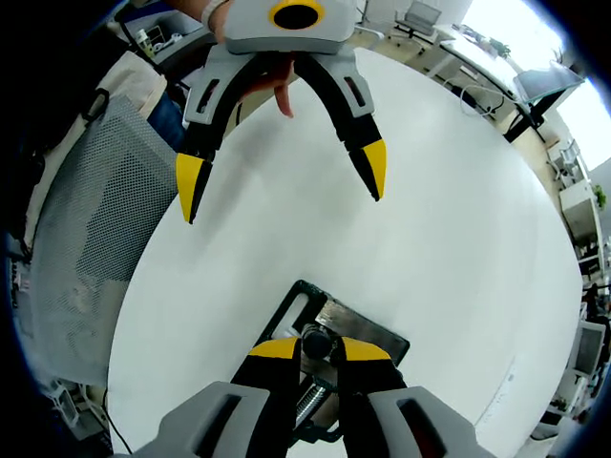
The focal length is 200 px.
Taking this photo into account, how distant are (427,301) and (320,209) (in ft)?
0.508

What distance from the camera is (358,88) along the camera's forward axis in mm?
112

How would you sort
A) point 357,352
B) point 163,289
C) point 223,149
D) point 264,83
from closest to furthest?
point 357,352, point 264,83, point 163,289, point 223,149

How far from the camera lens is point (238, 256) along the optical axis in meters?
0.193

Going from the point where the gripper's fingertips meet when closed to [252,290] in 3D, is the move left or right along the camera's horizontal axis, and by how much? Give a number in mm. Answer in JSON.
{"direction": "left", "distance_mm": 65}

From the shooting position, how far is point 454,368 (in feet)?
0.564

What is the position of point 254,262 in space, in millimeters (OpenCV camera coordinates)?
(-59, 21, 193)

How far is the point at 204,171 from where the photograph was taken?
119 mm

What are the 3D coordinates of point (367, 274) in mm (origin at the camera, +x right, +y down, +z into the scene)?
(52, 32, 195)

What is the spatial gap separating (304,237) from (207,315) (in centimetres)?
13.0

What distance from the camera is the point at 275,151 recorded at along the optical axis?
0.727 feet

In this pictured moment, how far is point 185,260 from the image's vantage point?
18.9 centimetres

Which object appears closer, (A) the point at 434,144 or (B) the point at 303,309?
(B) the point at 303,309

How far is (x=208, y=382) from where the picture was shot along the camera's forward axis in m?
0.160

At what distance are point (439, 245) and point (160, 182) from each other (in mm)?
364

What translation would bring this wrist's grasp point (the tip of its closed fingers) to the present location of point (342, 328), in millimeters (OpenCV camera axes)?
(16, 3, 14)

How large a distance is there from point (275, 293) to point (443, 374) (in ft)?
0.743

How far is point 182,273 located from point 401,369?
0.855ft

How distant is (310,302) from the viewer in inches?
7.07

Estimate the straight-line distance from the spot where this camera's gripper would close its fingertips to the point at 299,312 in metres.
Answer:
0.059

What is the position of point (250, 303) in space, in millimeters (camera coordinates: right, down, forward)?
(-62, 60, 184)

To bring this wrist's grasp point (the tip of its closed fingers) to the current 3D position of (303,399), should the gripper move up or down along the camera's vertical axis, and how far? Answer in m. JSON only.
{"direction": "down", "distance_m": 0.072}

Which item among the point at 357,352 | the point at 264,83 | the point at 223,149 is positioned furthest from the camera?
the point at 223,149

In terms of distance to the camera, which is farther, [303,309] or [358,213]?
[358,213]

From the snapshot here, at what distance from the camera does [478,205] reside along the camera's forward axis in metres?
0.222

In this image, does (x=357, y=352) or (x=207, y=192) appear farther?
(x=207, y=192)

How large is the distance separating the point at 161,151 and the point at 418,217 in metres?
0.328
